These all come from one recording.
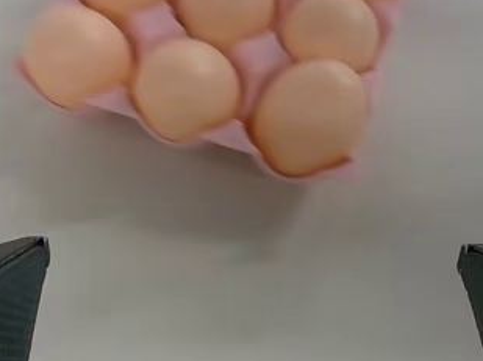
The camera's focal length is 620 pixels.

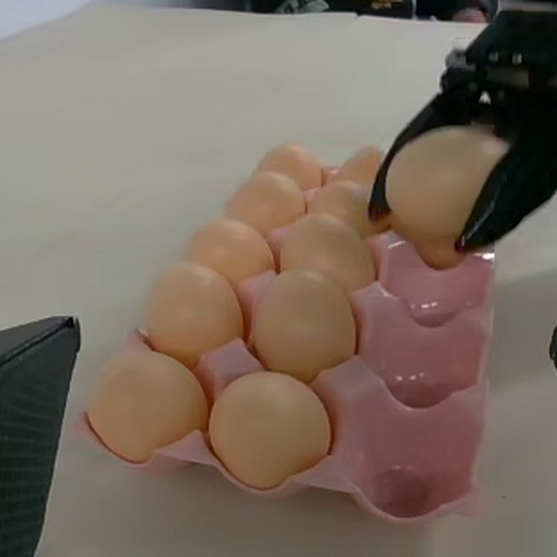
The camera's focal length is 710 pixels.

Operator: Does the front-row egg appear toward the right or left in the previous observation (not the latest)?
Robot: left
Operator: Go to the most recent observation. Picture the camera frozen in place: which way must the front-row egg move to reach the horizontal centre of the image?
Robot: right
